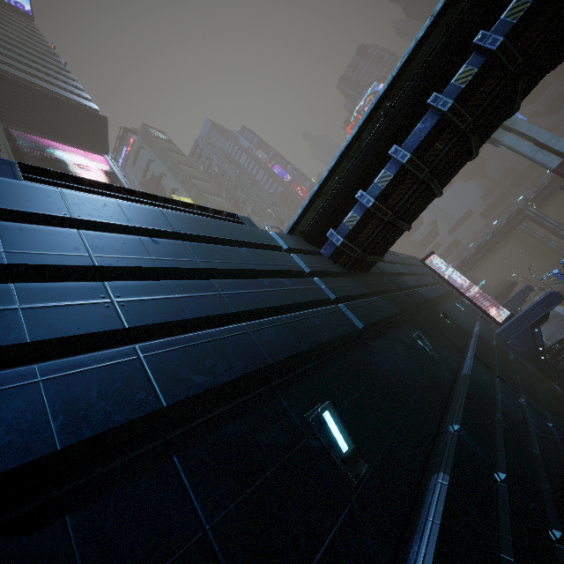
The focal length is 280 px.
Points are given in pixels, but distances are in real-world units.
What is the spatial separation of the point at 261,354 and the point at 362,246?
19.1 ft

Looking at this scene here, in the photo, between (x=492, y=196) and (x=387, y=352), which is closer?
(x=387, y=352)

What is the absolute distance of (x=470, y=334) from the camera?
47.7ft

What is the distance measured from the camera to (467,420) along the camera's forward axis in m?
5.65

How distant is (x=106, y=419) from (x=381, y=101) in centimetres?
846

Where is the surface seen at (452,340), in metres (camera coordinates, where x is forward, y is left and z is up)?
(10.69, -6.46, -2.22)

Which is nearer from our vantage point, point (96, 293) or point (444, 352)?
point (96, 293)

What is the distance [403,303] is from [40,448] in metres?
9.91

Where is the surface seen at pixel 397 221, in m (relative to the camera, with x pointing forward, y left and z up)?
(8.08, -3.29, 1.73)

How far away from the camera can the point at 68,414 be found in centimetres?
204

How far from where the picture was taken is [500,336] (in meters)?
16.3

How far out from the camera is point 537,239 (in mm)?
54594

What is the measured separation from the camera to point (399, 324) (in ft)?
28.1

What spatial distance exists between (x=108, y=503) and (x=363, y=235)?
7720 millimetres

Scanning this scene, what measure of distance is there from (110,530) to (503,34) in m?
9.96

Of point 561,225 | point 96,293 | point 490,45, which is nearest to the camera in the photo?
point 96,293

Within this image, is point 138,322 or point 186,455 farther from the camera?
point 138,322

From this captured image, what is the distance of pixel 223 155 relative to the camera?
77.8 metres

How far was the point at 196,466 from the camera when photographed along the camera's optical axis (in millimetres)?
2453

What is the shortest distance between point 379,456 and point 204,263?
3.79 meters

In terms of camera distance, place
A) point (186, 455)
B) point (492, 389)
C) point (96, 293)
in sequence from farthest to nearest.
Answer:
point (492, 389)
point (96, 293)
point (186, 455)

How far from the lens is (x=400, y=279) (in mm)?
12844

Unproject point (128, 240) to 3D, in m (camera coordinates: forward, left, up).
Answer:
(3.94, 2.15, 0.58)
